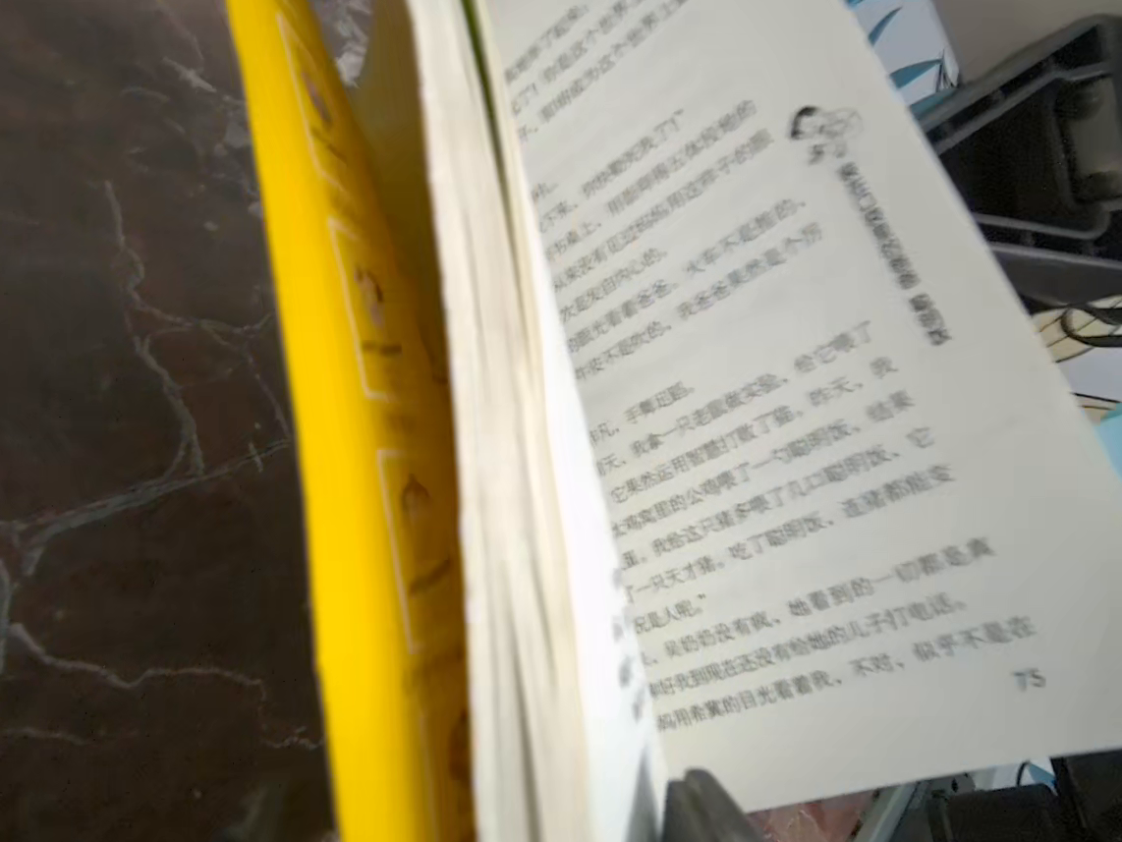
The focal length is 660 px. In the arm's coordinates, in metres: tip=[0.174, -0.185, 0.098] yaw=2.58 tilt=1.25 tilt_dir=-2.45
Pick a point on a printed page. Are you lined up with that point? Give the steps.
Printed page: pixel (908, 600)
Spot straight below the gripper: (478, 797)
Offset right in the picture ≈ 0.093 m
Offset up in the picture ≈ 0.042 m
Picture right, in the arm's axes = (cos(yaw), sin(yaw)) = (cos(2.58), sin(2.58)) = (-0.846, 0.533)
Picture up, in the arm's axes = (-sin(yaw), cos(yaw)) = (-0.533, -0.846)
Move = offset right × picture right + offset up × picture up = 0.093 × (-0.846, 0.533) + 0.042 × (-0.533, -0.846) = (-0.101, 0.014) m
Goal = tip + move = (0.174, -0.185) + (-0.101, 0.014) = (0.073, -0.171) m
Distance to move = √((-0.101)² + 0.014²) = 0.102 m
Lined up (within 0.02 m)? 0.102 ≥ 0.02, so no
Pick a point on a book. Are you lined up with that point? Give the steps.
Book: pixel (718, 506)
Spot straight below the gripper: (478, 797)
Offset right in the picture ≈ 0.066 m
Offset up in the picture ≈ 0.065 m
Picture right, in the arm's axes = (cos(yaw), sin(yaw)) = (cos(2.58), sin(2.58)) = (-0.846, 0.533)
Picture up, in the arm's axes = (-sin(yaw), cos(yaw)) = (-0.533, -0.846)
Move = offset right × picture right + offset up × picture up = 0.066 × (-0.846, 0.533) + 0.065 × (-0.533, -0.846) = (-0.090, -0.020) m
Goal = tip + move = (0.174, -0.185) + (-0.090, -0.020) = (0.084, -0.205) m
Distance to move = √((-0.090)² + (-0.020)²) = 0.092 m
Lined up (within 0.02 m)? 0.092 ≥ 0.02, so no
